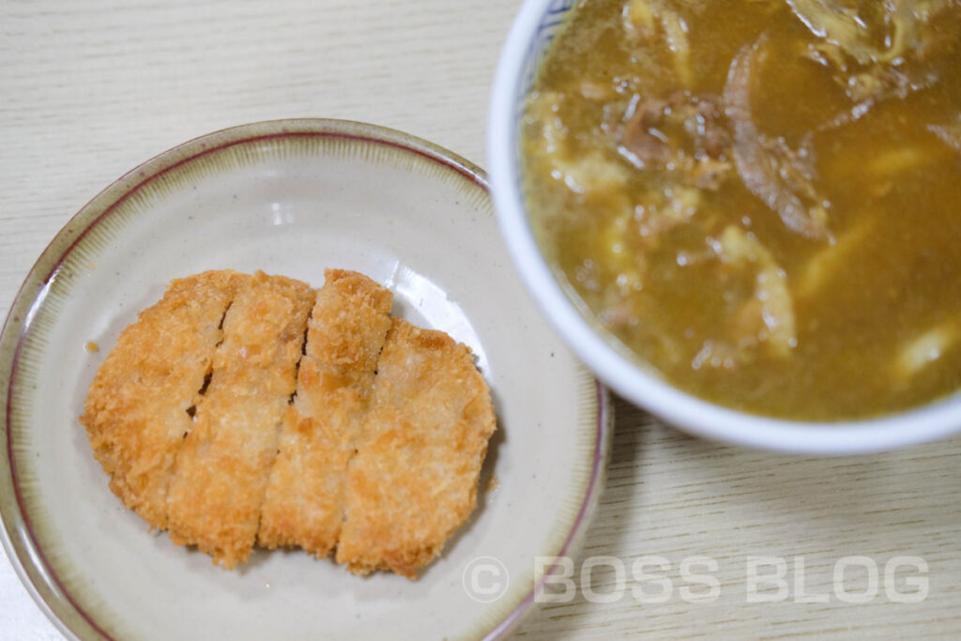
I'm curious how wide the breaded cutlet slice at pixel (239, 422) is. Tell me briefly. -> Roughly 2.6cm.
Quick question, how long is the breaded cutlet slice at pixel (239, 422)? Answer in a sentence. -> I'd say 9.0cm.
